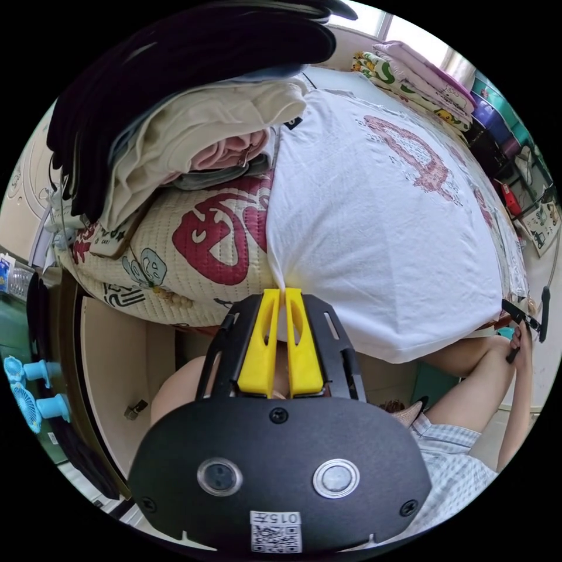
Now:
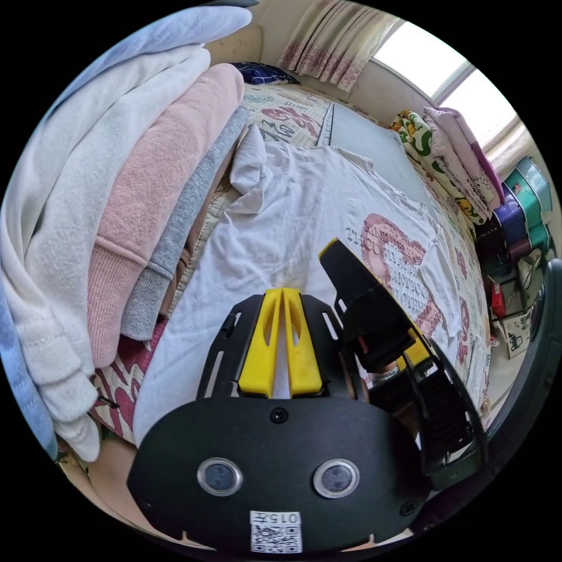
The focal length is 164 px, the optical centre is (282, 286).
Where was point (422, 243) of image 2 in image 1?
[411, 131]
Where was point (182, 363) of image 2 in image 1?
[298, 175]
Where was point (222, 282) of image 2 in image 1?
[301, 144]
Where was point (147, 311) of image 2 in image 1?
[269, 145]
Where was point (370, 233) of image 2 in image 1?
[371, 123]
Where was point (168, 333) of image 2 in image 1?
[280, 165]
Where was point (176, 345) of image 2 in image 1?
[289, 168]
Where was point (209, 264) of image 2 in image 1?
[289, 139]
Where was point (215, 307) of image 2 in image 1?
[304, 153]
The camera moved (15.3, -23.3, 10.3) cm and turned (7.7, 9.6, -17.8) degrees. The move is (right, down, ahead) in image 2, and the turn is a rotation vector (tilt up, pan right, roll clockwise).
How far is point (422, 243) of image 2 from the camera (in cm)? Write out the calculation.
Match in image 1: (411, 131)
Lens distortion: too large to triangulate
Depth by eye ≈ 35.3 cm
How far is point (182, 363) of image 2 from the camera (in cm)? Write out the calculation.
Match in image 1: (298, 175)
Lens distortion: too large to triangulate
Depth by eye ≈ 16.2 cm
